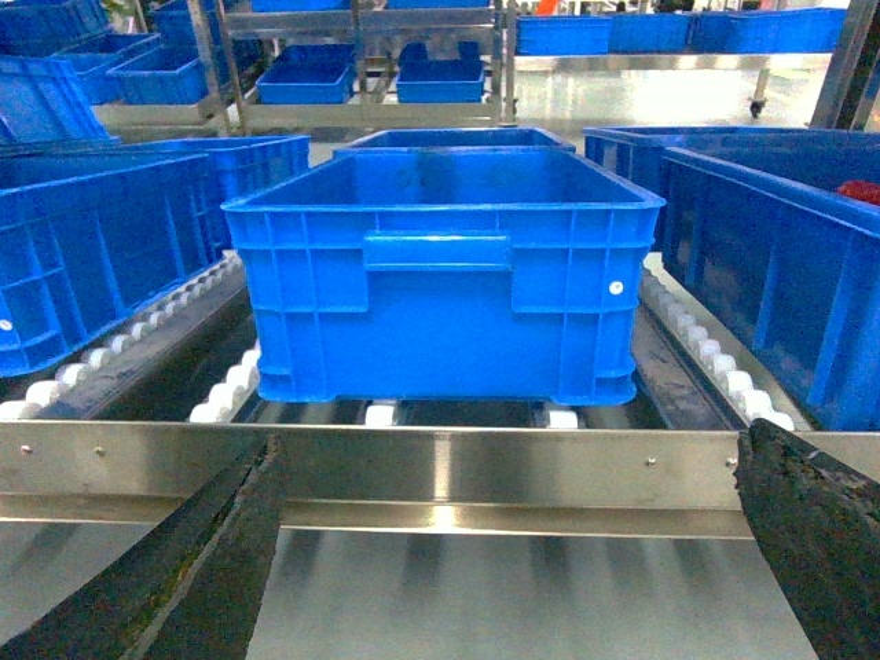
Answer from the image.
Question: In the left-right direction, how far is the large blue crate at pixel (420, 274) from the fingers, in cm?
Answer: left 3.6

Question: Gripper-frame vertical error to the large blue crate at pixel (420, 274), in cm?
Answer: down 8.8

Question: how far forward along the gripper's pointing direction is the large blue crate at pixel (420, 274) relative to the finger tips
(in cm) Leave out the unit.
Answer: 29.4

